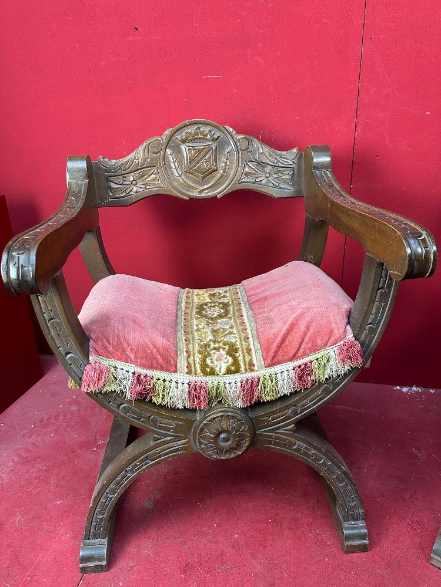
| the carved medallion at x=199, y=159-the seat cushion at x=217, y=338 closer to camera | the seat cushion |
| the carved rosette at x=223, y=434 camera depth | 1.26 metres |
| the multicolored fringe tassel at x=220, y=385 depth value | 1.22 metres |
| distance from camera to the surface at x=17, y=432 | 1.64 metres |
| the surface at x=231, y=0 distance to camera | 1.55 metres |
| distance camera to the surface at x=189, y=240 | 1.77 metres |
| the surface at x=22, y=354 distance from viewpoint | 1.80 metres |
